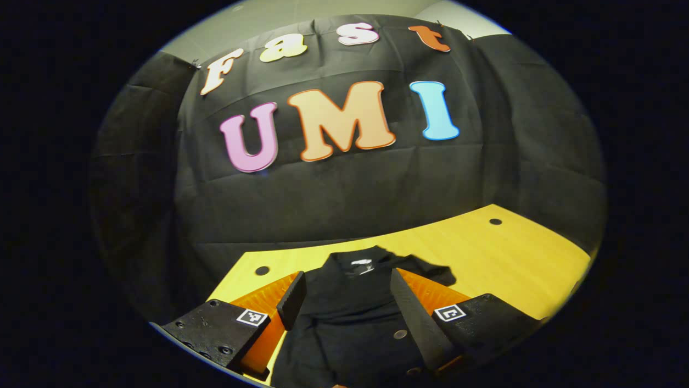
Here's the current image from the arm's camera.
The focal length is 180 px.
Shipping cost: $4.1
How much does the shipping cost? The shipping costs $4.1.
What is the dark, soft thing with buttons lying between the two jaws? It is a black garment with a collar, like a coat or jacket.
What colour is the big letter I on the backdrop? Light blue.
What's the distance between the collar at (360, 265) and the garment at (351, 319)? ~18.9 centimetres
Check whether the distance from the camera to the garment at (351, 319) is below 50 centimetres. yep
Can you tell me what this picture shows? A gripper with two jaws is positioned over a dark garment lying on a table, in front of a dark cloth backdrop decorated with large letters.
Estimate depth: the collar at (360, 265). ~43.6 centimetres
